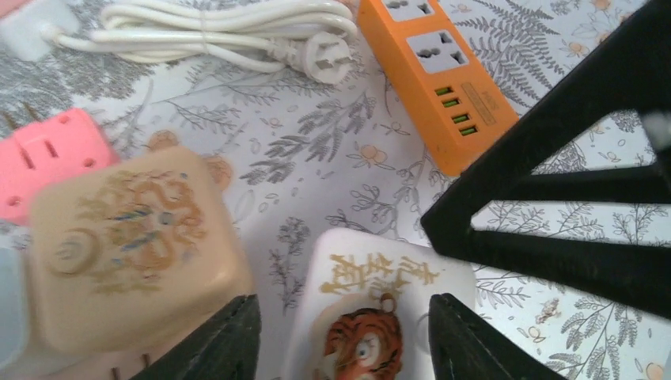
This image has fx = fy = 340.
For which would a laser rangefinder at the camera measure a shorter light flight time: the beige cube socket or the pink charger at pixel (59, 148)?
=> the beige cube socket
Assuming x increases rightward, does the beige cube socket have a larger x-coordinate than the image's centre pixel?
=> no
Which gripper side, right or left, should face the pink charger for a sideways push, as the camera sees it?
=> left
The pink charger would end up on which side, left or right, if the picture were turned through 360°?
=> left
With focus locked on the beige cube socket, does the pink charger sit behind the focus or in front of the focus?
=> behind the focus
If the beige cube socket were dragged vertically to the bottom of the photo, would the bottom-left quarter contain it?
=> yes
